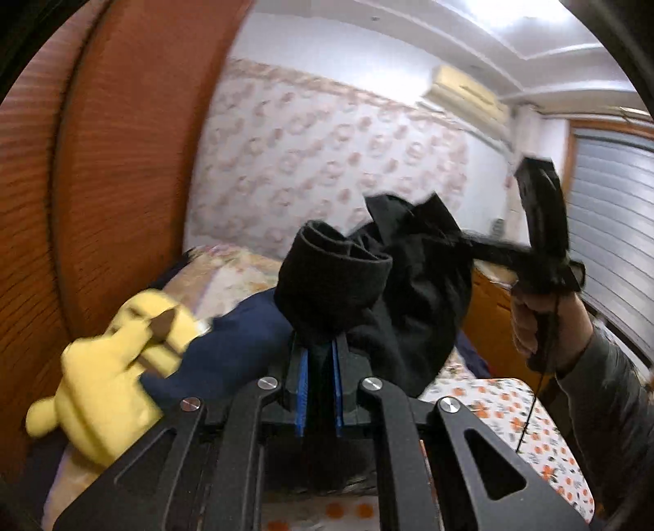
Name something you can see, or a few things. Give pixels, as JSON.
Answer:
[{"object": "black cloth", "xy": [393, 294]}, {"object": "yellow plush toy", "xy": [106, 392]}, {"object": "dark blue cloth", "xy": [229, 347]}]

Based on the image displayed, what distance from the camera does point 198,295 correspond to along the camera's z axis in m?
0.809

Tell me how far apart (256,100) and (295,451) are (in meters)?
2.016

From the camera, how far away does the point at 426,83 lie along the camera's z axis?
148.3 cm

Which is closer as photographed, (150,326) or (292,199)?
(150,326)

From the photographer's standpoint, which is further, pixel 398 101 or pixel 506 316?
pixel 398 101

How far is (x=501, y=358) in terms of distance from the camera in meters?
1.268

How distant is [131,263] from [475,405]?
99.2 centimetres

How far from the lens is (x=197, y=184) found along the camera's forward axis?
1725 millimetres

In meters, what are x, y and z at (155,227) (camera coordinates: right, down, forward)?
(-0.610, -0.178, 0.778)

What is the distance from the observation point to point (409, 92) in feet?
5.006

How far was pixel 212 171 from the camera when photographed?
1.698 meters

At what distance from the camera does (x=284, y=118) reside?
158.4cm

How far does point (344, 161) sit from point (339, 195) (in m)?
0.272

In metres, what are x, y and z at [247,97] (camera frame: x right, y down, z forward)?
(-0.547, -1.322, 1.478)

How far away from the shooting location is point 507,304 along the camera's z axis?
132.9 centimetres

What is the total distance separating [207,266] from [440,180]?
1.823 m

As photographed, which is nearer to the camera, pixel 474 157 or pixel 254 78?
pixel 254 78
